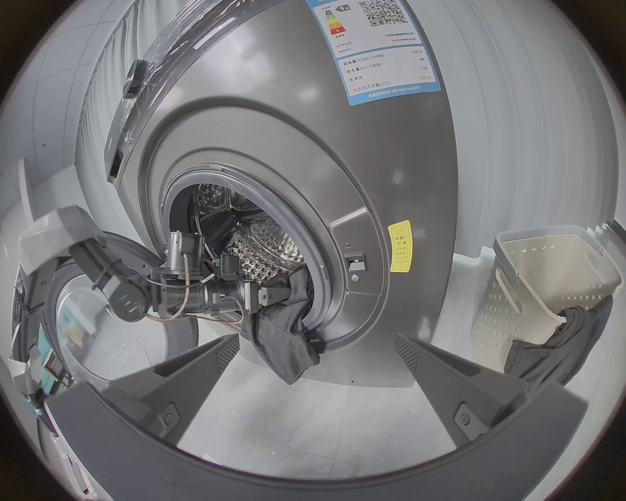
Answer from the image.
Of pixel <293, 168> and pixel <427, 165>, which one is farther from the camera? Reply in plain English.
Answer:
Pixel <293, 168> is deeper.
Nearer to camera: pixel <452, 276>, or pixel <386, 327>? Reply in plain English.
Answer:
Looks like pixel <386, 327>.
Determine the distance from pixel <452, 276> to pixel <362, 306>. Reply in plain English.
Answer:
I'd say 27.2 in.
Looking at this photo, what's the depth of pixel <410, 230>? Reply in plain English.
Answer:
I'd estimate 5.3 in.
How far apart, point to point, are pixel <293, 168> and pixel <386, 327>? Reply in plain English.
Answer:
Around 9.1 in, point to point.
